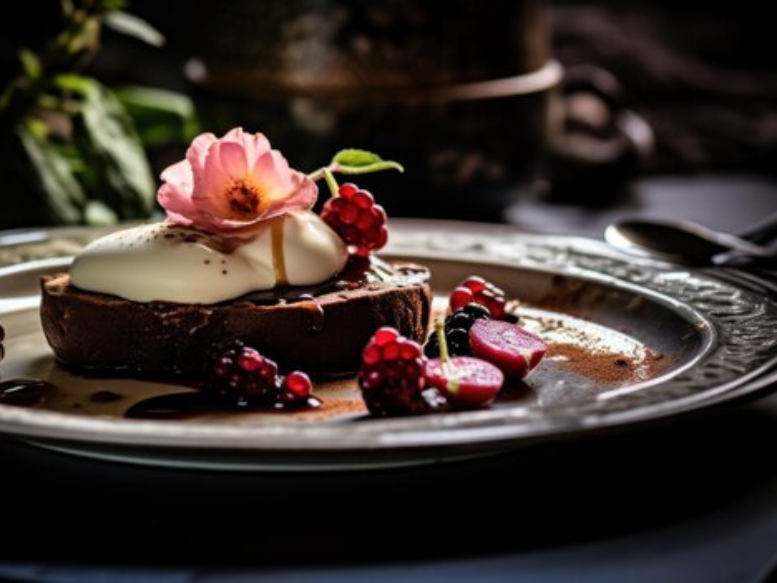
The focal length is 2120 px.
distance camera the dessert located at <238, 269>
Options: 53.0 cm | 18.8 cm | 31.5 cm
53.0 cm
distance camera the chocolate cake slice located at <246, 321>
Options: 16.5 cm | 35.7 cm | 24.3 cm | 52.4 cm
52.4 cm
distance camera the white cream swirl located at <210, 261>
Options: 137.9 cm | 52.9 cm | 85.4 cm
52.9 cm
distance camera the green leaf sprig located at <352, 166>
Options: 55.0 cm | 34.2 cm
55.0 cm
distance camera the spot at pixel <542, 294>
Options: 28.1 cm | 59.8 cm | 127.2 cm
59.8 cm
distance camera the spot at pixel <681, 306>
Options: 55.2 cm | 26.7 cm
55.2 cm
